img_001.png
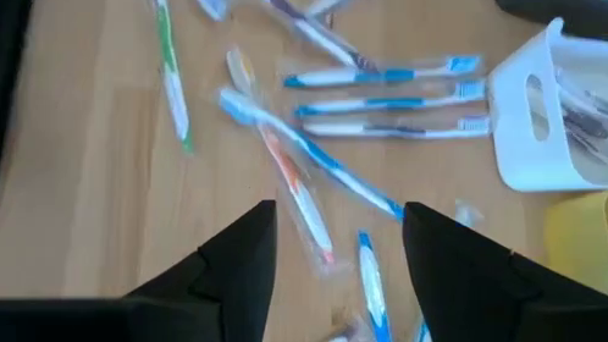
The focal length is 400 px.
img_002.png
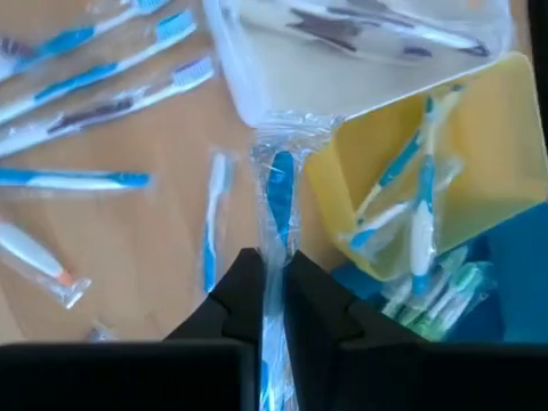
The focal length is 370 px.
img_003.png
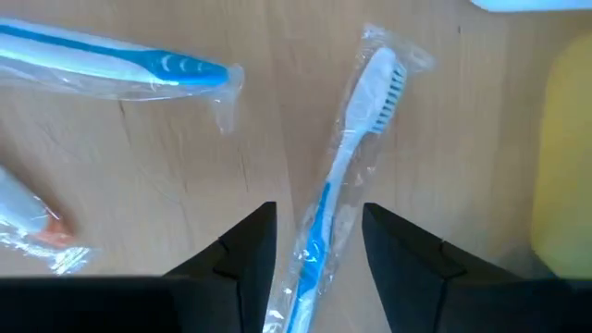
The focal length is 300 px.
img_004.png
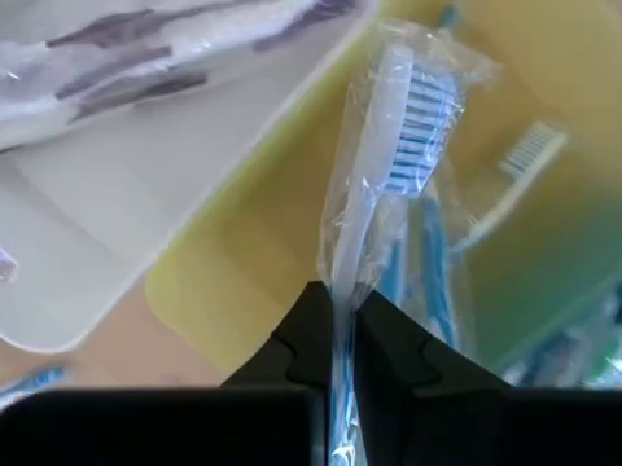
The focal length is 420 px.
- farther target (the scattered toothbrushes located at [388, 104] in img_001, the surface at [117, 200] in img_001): the scattered toothbrushes located at [388, 104] in img_001
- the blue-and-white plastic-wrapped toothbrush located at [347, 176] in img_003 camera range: 13.1 cm
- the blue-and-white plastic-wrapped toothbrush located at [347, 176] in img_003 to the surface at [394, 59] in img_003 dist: 5.0 cm
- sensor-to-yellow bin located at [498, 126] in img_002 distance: 34.4 cm
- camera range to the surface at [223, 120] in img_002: 29.2 cm
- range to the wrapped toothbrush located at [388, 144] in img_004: 11.6 cm
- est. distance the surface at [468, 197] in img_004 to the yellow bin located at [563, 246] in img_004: 5.6 cm
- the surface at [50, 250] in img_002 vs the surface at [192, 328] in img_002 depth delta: 19.5 cm
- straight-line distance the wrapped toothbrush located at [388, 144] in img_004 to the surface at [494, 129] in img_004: 10.9 cm
